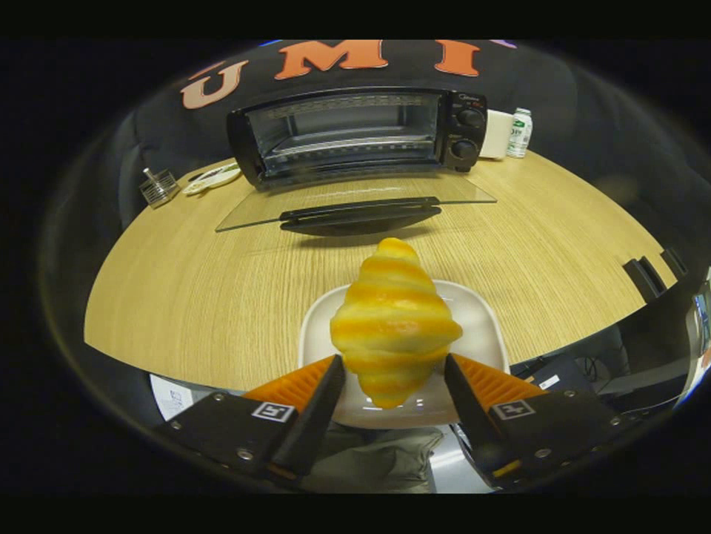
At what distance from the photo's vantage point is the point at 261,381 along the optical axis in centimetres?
16.3

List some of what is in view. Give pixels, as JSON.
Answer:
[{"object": "croissant", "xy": [394, 322]}, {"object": "oven", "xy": [358, 137]}]

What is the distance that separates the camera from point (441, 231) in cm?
25.2

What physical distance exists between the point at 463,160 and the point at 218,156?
98.3 centimetres

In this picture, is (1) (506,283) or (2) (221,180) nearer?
(1) (506,283)

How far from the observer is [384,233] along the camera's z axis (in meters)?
0.26

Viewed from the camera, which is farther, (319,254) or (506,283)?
(319,254)

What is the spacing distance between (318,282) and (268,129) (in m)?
0.32

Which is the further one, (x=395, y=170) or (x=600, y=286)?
(x=395, y=170)

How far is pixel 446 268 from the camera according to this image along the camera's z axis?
0.727 feet

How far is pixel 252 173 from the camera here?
337 millimetres

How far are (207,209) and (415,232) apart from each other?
384mm

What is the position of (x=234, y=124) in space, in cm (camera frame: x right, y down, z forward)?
(-18.0, -22.4, 24.6)

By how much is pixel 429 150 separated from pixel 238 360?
1.339ft

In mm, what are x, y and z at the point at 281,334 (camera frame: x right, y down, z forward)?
(-66, 65, 194)

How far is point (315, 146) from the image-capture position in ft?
1.10

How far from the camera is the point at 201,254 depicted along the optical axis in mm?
300

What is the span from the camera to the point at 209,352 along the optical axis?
18.6 cm
